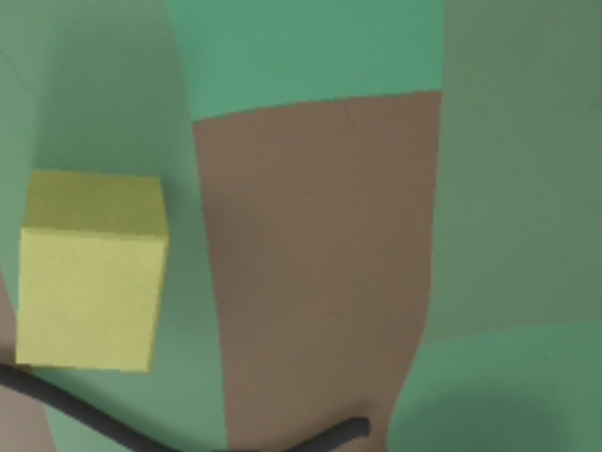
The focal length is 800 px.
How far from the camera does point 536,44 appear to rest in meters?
0.193

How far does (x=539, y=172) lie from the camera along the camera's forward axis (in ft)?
0.693

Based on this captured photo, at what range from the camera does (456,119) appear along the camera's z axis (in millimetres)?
198

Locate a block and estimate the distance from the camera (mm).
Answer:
(89, 268), 163 mm

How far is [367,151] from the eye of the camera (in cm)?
19.8

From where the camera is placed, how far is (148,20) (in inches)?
6.64

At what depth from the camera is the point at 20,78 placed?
0.551ft
